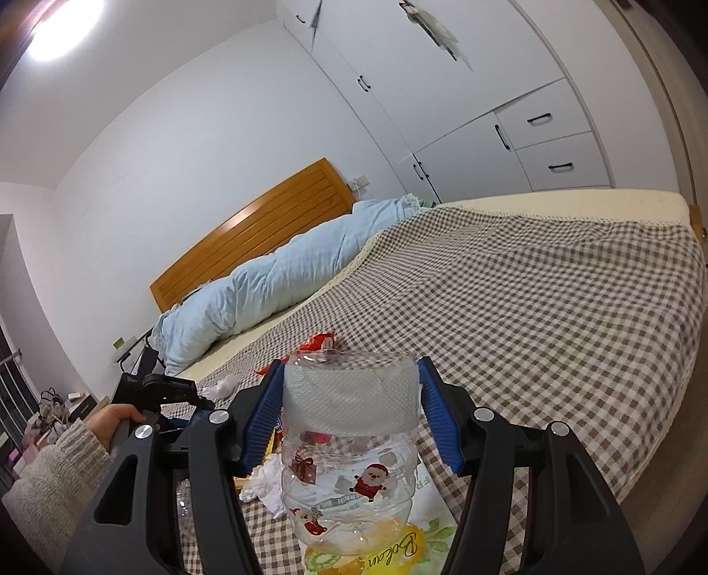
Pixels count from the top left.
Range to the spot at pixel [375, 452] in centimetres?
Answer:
about 10 cm
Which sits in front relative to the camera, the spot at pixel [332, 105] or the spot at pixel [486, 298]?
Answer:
the spot at pixel [486, 298]
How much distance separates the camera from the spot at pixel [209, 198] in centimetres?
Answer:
about 180 cm
